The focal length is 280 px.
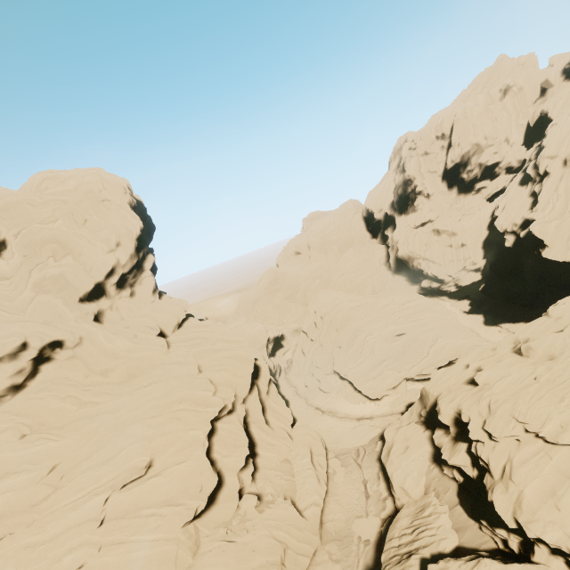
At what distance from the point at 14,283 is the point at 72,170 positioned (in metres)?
17.6

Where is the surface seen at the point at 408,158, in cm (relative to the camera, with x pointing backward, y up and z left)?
(-6506, 2897, -2816)

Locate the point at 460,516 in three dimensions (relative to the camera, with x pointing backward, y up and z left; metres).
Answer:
(-18.52, -15.02, -11.43)

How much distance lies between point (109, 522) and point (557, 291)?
65.5m

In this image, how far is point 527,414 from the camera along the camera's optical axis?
55.8ft

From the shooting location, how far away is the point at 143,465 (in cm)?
2070

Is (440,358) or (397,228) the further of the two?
(397,228)

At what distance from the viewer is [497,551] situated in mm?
15711

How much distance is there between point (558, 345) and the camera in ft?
71.9

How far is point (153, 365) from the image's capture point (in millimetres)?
28047

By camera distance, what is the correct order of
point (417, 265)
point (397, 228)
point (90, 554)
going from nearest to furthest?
point (90, 554) < point (417, 265) < point (397, 228)

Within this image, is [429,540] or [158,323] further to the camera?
[158,323]

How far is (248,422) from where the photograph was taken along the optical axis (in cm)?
2909

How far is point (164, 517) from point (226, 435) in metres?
7.08

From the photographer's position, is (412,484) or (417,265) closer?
(412,484)

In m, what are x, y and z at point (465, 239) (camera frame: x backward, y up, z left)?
(-59.47, 9.57, -37.63)

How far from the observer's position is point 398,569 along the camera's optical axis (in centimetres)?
1725

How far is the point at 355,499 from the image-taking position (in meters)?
28.5

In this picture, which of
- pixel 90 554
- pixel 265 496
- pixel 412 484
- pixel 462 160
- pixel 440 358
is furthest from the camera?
pixel 462 160

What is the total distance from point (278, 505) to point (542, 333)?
91.8ft

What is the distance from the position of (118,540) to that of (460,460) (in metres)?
23.3

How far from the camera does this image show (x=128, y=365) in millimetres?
27266

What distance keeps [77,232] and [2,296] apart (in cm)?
846
